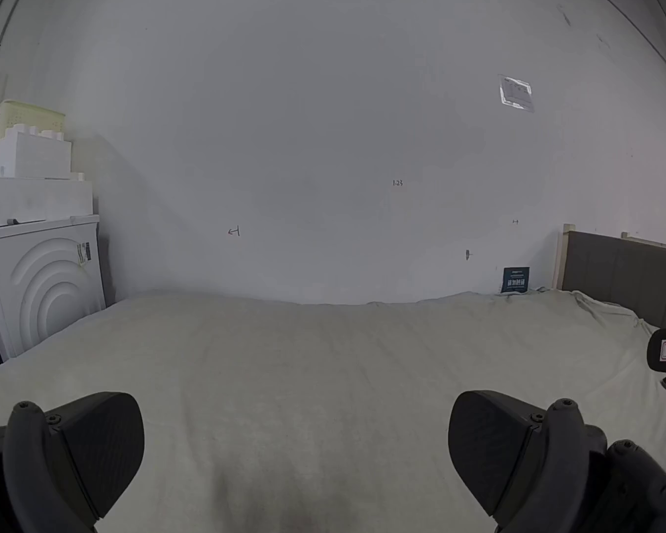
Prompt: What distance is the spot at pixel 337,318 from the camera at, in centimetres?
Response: The depth is 88.6 centimetres.

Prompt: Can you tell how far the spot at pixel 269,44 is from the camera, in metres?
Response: The depth is 0.879 metres.

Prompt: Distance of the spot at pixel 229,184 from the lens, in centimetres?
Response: It's roughly 98.5 centimetres from the lens.

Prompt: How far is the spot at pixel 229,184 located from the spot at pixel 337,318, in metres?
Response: It's about 0.635 metres.

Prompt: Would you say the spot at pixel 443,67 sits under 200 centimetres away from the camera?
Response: yes

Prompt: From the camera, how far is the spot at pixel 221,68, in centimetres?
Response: The spot at pixel 221,68 sits about 88.0 centimetres away.

